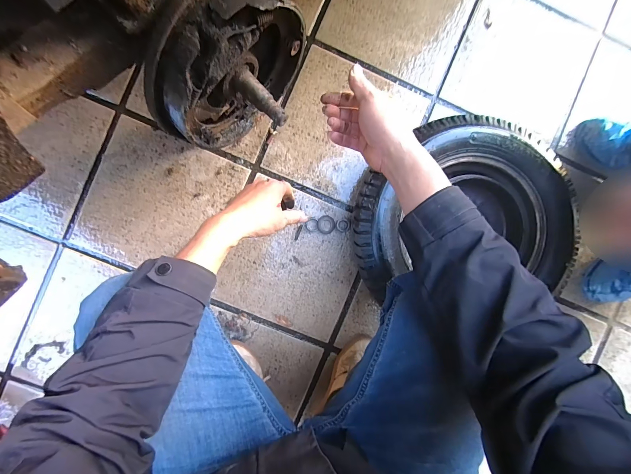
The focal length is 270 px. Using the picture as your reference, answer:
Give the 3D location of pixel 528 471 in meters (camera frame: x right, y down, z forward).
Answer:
(0.141, 0.155, 0.182)

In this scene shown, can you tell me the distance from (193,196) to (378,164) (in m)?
0.474

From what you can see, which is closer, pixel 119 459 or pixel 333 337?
pixel 119 459

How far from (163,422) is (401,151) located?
15.94 inches

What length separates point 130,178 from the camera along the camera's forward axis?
62.5cm

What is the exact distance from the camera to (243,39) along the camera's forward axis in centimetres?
30.3

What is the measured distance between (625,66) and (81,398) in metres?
1.196

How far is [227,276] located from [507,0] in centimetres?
97.6

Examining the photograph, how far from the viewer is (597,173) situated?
2.350 feet

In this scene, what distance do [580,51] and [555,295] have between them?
62.2 cm

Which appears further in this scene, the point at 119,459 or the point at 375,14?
the point at 375,14

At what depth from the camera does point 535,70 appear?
27.88 inches

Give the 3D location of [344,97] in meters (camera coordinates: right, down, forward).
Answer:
(0.039, -0.187, 0.369)

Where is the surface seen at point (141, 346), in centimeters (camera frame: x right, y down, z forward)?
(-16.4, 10.3, 25.9)

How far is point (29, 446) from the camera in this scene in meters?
0.206

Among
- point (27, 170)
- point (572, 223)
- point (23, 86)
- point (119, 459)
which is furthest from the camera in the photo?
point (572, 223)

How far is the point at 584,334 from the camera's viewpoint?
0.748 ft

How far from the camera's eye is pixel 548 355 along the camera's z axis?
22.0 cm

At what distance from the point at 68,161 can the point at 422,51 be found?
859 millimetres

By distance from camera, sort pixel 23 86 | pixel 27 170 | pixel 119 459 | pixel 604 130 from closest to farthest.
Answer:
pixel 119 459, pixel 23 86, pixel 27 170, pixel 604 130

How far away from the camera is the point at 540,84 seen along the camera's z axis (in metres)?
0.712

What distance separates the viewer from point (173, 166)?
0.631m

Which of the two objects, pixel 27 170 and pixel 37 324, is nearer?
pixel 27 170
